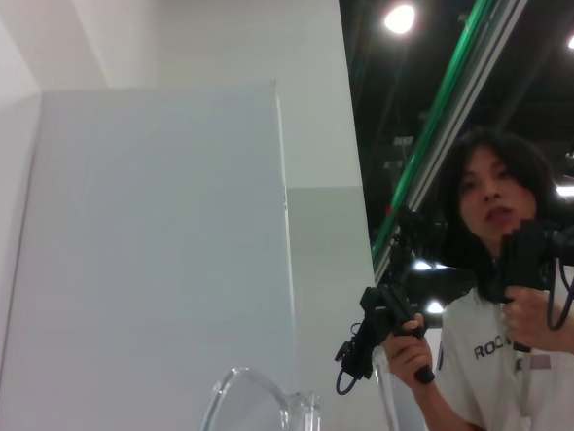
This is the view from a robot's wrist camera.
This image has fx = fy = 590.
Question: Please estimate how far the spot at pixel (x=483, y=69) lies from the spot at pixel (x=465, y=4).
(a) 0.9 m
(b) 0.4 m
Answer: (a) 0.9 m

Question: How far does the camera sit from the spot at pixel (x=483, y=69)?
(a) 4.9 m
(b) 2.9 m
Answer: (b) 2.9 m

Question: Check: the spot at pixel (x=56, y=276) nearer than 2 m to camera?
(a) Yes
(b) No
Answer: (a) Yes

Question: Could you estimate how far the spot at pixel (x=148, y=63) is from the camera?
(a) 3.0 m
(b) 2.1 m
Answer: (b) 2.1 m

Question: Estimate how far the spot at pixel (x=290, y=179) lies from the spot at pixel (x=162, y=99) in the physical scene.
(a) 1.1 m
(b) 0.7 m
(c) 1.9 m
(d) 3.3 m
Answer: (a) 1.1 m

